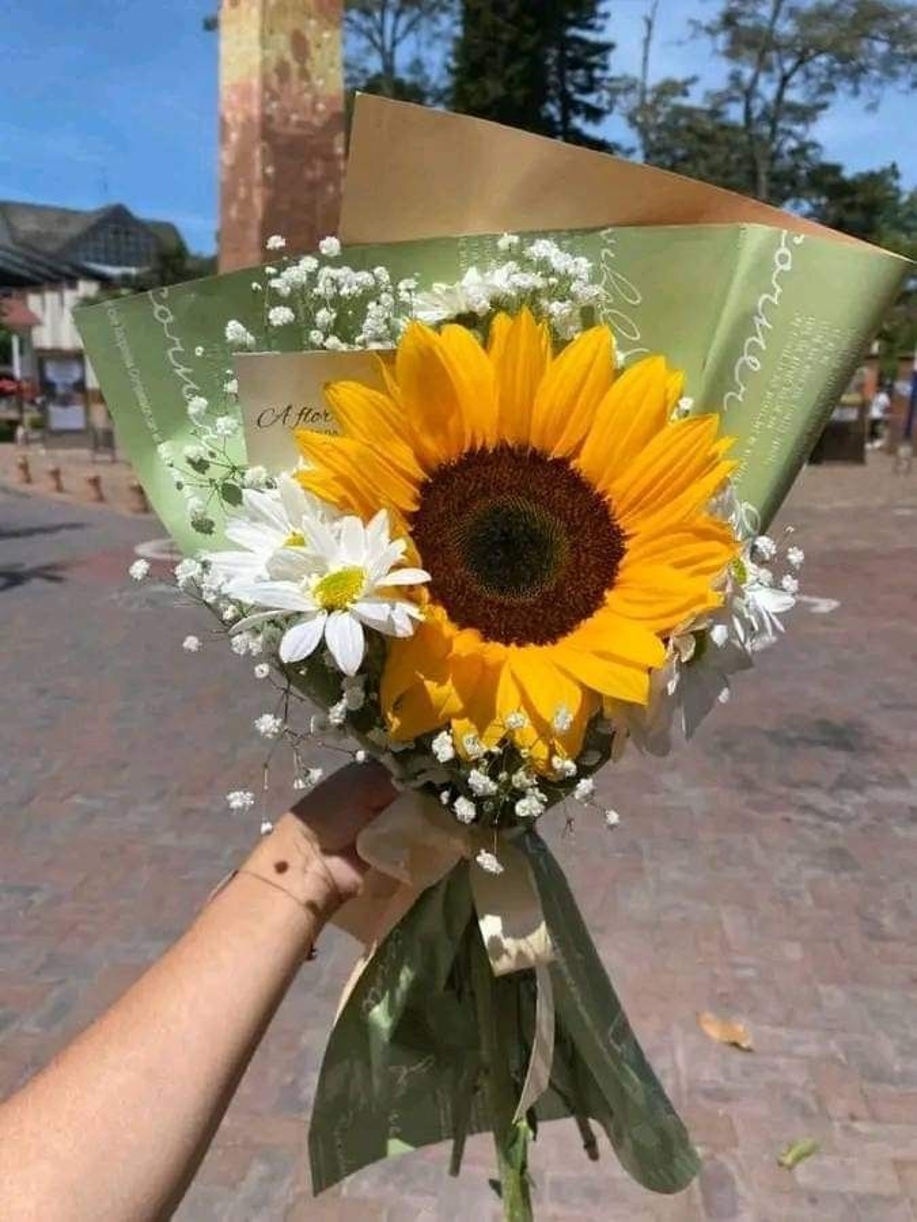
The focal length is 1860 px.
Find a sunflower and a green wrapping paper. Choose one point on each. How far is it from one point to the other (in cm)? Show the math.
Sunflower: pixel (529, 523), depth ≈ 66.9 cm
Green wrapping paper: pixel (655, 299), depth ≈ 68.7 cm
Difference across the image ≈ 9.6 cm
Depth difference = 68.7 - 66.9 = 1.8 cm
Straight-line distance = √(difference across the image² + depth difference²) = √(9.6² + 1.8²) = 9.8 cm
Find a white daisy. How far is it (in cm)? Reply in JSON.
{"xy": [337, 589], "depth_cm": 62.6}
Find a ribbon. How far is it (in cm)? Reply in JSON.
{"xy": [495, 898], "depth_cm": 71.1}
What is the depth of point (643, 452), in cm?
66.1
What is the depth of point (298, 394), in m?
0.672
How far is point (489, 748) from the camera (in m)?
0.649
